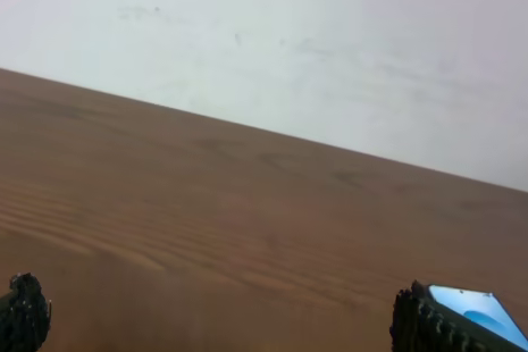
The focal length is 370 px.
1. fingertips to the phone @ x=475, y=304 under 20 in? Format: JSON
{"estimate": true}
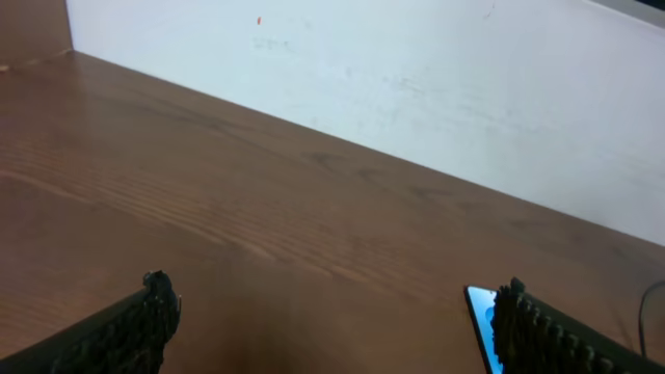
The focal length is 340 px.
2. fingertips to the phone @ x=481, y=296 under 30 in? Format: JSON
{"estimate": true}
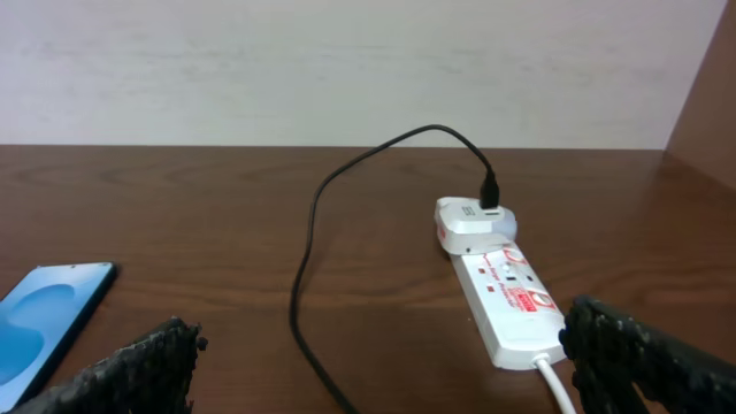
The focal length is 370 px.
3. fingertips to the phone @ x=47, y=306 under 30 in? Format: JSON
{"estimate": true}
